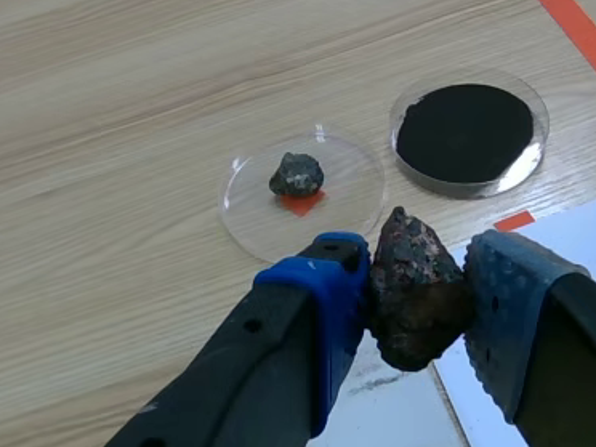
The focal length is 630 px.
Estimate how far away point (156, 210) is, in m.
0.36
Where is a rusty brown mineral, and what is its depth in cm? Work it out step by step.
Location: (423, 302)
Endpoints: (377, 250), (446, 349)
Apparent span = √((446 - 377)² + (349 - 250)²) = 121 px
Real span ≈ 2.7 cm
Distance from the camera = focal length × real span / apparent span = 630 × 2.7 / 121 = 14.1 cm
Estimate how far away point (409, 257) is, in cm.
14.1
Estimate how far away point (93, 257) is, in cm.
34.6
